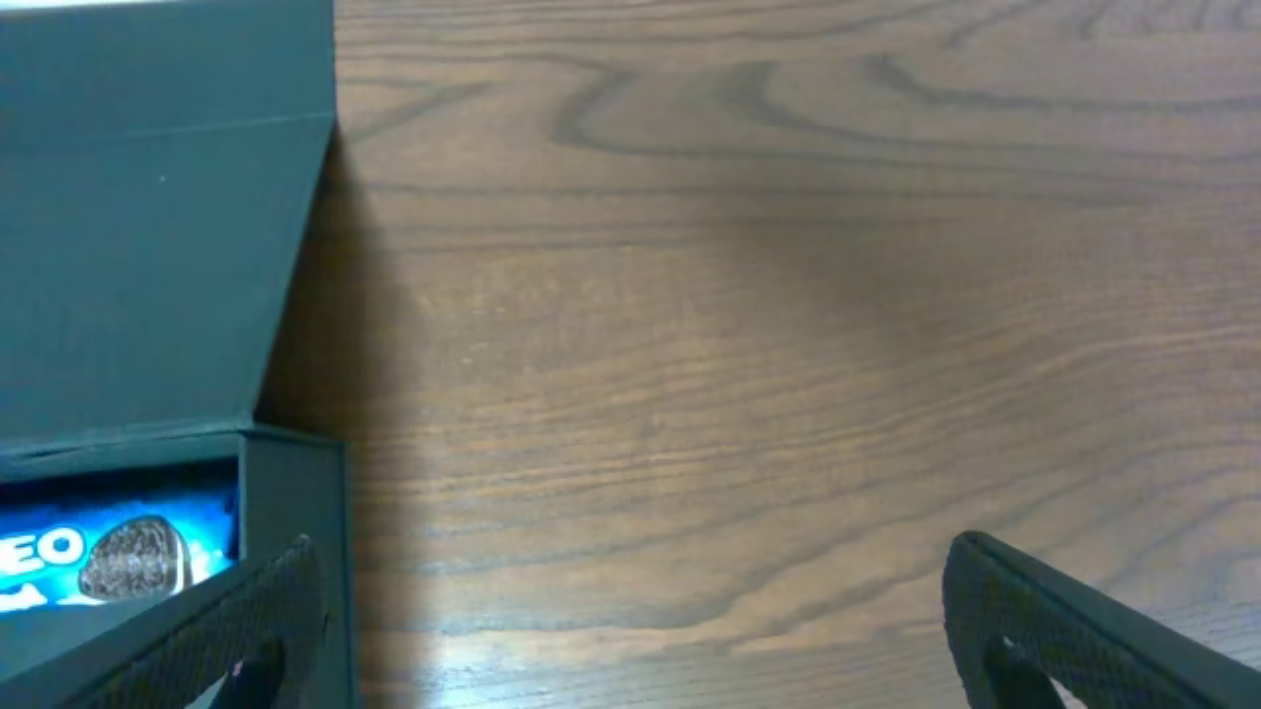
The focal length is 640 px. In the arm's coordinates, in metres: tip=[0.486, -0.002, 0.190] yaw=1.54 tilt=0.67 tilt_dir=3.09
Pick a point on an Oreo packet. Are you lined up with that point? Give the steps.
Oreo packet: pixel (103, 544)
Going straight down, the gripper lands at: (618, 533)
Error right in the image ≈ -0.194 m
Error up in the image ≈ -0.004 m
Image right, in the arm's axes = (cos(yaw), sin(yaw)) = (cos(1.54), sin(1.54)) = (0.031, 1.000)
Image up, in the arm's axes = (-sin(yaw), cos(yaw)) = (-1.000, 0.031)
Move = error right × image right + error up × image up = -0.194 × (0.031, 1.000) + (-0.004) × (-1.000, 0.031) = (-0.002, -0.194) m
Goal = tip + move = (0.486, -0.002) + (-0.002, -0.194) = (0.484, -0.196) m
Distance to move = √((-0.002)² + (-0.194)²) = 0.194 m
Lined up (within 0.02 m)? 0.194 ≥ 0.02, so no
